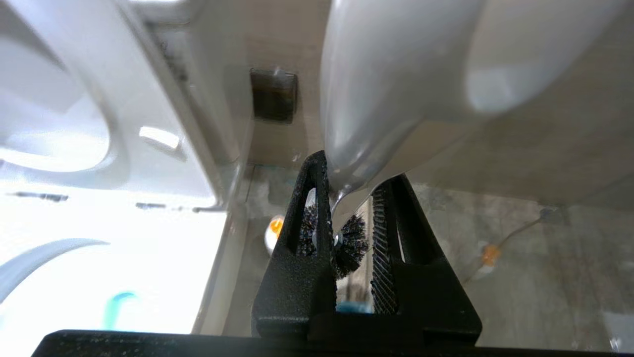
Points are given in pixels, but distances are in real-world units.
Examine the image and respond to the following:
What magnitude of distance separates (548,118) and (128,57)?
817 mm

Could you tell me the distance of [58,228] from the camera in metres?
0.494

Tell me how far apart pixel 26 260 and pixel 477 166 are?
1.000m

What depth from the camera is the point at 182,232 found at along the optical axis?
0.505 metres

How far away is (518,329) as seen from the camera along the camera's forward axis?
826 mm

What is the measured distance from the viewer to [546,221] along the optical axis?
3.247 feet

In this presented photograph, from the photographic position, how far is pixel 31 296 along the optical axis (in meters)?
0.524

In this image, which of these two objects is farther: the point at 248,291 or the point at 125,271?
the point at 248,291

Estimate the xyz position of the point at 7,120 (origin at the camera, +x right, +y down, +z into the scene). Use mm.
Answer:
(-377, -68, 382)

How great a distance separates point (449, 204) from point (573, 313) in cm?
43.0

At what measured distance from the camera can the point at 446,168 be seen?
0.913 metres

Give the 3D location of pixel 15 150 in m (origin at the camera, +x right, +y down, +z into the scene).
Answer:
(-0.396, -0.034, 0.410)

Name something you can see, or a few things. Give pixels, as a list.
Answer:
- toilet brush [396, 84]

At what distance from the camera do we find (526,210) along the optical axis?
100.5 cm

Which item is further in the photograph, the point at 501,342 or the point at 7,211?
the point at 501,342

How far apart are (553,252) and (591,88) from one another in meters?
0.532

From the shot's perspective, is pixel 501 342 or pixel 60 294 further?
pixel 501 342

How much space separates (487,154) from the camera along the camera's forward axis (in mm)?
842
